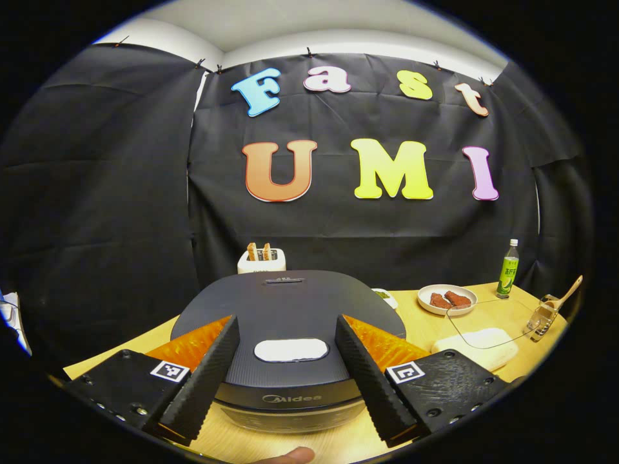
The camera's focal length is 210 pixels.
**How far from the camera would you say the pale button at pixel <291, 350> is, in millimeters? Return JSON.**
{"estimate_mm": 125}

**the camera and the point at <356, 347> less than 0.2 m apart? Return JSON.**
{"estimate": true}

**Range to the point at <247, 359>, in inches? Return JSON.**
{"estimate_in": 4.3}

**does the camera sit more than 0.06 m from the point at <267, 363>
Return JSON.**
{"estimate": true}

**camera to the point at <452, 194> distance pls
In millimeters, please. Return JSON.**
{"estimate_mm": 749}

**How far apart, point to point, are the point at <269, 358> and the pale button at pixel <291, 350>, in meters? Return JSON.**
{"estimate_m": 0.018}

